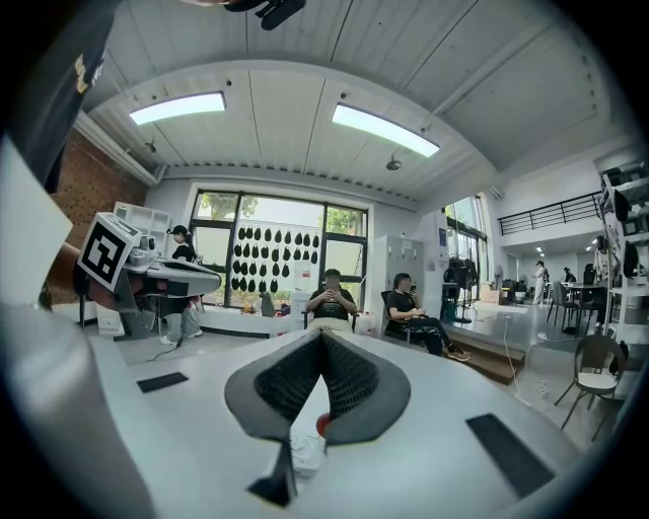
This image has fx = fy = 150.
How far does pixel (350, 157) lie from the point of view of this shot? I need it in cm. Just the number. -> 204.7
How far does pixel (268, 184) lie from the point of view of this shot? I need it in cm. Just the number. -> 251.4
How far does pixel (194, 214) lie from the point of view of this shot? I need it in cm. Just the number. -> 240.7
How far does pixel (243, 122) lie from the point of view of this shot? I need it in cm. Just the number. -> 140.3
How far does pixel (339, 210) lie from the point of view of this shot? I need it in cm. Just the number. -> 311.0
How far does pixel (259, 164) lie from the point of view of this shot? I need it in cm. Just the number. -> 229.7
